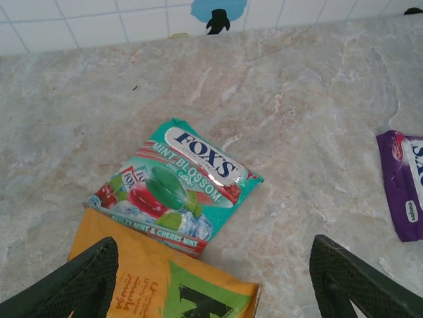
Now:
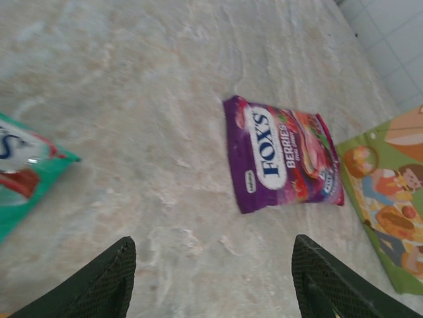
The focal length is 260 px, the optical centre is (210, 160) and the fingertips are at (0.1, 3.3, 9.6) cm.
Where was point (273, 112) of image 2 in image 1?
out of view
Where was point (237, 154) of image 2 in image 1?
[395, 184]
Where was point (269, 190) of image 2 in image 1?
out of view
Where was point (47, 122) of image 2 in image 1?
[240, 154]
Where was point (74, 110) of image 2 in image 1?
[256, 145]
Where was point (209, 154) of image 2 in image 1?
[364, 182]
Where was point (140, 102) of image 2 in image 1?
[303, 138]
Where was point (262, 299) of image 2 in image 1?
out of view
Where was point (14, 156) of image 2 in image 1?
[229, 175]
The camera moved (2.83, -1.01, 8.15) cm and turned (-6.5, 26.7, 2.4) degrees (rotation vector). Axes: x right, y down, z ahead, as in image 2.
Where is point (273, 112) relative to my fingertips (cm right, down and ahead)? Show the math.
Same point in image 1: out of view, so can't triangulate
Estimated depth ≈ 30.8 cm
Right of the camera = (x - centre x) × depth / focal length = (273 - 210) × 30.8 / 260 = 7.5 cm
Down from the camera = (y - centre y) × depth / focal length = (112 - 160) × 30.8 / 260 = -5.7 cm
Offset = (right, down, depth) - fingertips = (7.5, -5.7, 30.8) - (0.1, 3.3, 9.6) = (7.4, -9.0, 21.2) cm
Between the fingers? no
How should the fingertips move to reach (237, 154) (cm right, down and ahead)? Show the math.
Same point in image 1: (395, 184)
Lens distortion: small, but the parallax is too slight for a reliable depth
Estimated depth ≈ 28.5 cm
Right of the camera = (x - centre x) × depth / focal length = (237 - 210) × 28.5 / 260 = 3.0 cm
Down from the camera = (y - centre y) × depth / focal length = (154 - 160) × 28.5 / 260 = -0.7 cm
Offset = (right, down, depth) - fingertips = (3.0, -0.7, 28.5) - (0.1, 3.3, 9.6) = (2.9, -4.0, 18.9) cm
Between the fingers? no
